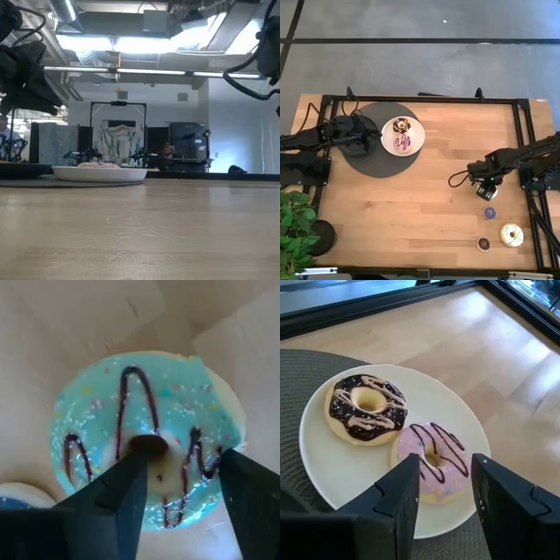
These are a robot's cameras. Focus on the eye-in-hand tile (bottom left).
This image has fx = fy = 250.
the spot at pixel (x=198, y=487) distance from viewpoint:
3.9 in
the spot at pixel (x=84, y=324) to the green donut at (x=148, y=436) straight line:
2.2 in
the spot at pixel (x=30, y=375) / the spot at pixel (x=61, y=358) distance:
0.7 in
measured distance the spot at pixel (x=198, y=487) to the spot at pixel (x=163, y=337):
2.5 in
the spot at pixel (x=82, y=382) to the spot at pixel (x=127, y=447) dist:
1.2 in
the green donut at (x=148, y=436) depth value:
3.7 in
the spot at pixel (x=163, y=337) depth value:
4.2 in
